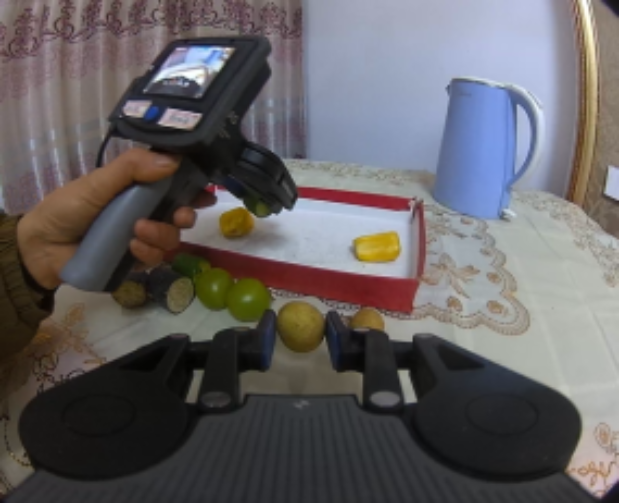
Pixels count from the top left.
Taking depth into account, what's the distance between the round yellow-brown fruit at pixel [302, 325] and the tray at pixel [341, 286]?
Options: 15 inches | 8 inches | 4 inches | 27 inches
4 inches
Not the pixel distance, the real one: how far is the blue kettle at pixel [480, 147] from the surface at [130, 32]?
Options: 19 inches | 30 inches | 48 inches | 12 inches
48 inches
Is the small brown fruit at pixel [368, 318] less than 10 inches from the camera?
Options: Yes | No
Yes
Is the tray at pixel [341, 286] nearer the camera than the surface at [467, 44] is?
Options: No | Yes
Yes
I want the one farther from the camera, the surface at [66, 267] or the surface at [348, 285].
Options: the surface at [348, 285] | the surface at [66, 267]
the surface at [348, 285]
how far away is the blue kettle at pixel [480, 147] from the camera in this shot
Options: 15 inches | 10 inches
15 inches
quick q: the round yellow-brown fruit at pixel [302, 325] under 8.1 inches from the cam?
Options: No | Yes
Yes
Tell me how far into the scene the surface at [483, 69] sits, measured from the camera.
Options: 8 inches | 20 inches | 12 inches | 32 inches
32 inches
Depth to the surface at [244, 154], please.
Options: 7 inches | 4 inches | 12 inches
7 inches
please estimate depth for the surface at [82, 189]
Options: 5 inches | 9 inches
5 inches
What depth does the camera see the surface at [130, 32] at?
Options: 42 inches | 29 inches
29 inches
